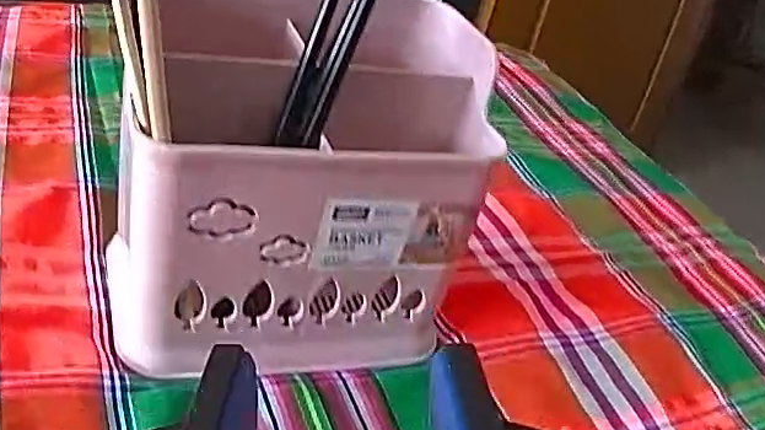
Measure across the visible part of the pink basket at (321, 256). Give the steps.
Real span: about 14.1 cm
Edges: (119, 169), (481, 203)
Span in the image = sqrt((481 - 119)^2 + (203 - 169)^2) = 364 px
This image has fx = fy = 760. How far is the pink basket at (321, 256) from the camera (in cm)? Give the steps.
Depth = focal length * real span / span in the image = 760 * 14.1 / 364 = 29.4 cm
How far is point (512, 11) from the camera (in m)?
1.518
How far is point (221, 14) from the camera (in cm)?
32.0
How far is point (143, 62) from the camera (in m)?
0.251
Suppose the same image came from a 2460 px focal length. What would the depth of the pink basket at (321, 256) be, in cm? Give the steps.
Depth = focal length * real span / span in the image = 2460 * 14.1 / 364 = 95.3 cm
